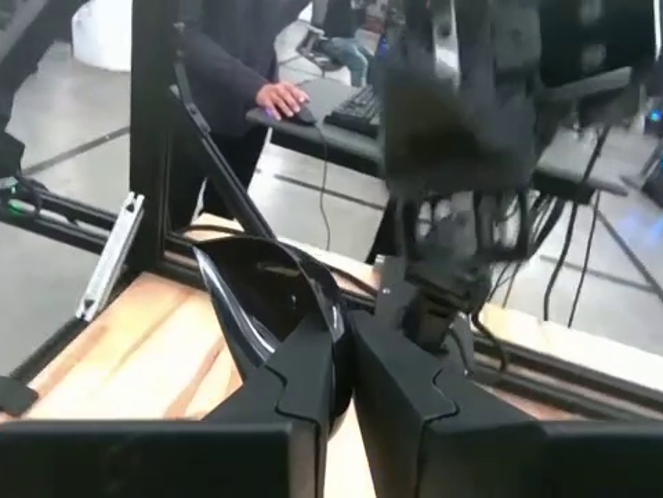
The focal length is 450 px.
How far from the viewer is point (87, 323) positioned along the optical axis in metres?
0.470

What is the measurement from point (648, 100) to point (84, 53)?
14.175 feet

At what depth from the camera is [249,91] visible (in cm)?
99.2

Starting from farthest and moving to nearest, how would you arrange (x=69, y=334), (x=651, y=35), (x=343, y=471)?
1. (x=69, y=334)
2. (x=343, y=471)
3. (x=651, y=35)

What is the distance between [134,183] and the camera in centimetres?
49.6

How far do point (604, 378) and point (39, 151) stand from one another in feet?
9.038

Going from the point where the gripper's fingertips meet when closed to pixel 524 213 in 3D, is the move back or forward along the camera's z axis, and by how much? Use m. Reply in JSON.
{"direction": "forward", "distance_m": 0.095}

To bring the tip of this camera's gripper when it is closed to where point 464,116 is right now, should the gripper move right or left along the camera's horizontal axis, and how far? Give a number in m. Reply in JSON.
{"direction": "right", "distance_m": 0.048}

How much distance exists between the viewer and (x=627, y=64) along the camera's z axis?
19.2cm

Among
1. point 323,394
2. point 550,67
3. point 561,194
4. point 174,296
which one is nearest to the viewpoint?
point 323,394

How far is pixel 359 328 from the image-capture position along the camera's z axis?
0.309ft

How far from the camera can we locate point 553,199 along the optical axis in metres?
1.001

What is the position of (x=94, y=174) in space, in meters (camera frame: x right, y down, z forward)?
(-1.289, -0.401, 2.335)

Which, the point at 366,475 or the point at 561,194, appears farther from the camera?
the point at 561,194

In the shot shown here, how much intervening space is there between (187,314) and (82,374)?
0.433 feet

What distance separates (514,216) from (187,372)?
36.3cm

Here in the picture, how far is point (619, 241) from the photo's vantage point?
3.715m

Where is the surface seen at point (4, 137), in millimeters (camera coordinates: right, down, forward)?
(-414, -141, 533)

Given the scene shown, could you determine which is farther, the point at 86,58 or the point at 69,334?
the point at 86,58

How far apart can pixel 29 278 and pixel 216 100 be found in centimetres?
114.0

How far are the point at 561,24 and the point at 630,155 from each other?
5.821m

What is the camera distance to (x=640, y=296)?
3.042 meters

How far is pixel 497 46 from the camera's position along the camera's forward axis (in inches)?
8.05

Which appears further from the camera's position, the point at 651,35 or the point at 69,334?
the point at 69,334

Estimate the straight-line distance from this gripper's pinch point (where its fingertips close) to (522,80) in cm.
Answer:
16.4

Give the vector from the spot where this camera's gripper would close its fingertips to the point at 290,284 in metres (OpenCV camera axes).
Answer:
(-0.013, -0.009, 0.009)

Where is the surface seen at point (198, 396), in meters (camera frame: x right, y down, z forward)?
(-0.131, 0.144, 0.429)
